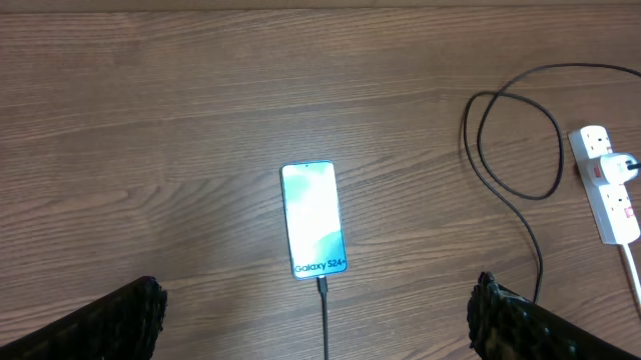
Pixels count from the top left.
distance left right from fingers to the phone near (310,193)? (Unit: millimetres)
Close to 15 millimetres to the left.
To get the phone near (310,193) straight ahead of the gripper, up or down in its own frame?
It's down.
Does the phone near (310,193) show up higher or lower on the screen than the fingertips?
The phone near (310,193) is higher in the picture.
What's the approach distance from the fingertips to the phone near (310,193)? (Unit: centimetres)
Approx. 33.3 centimetres.
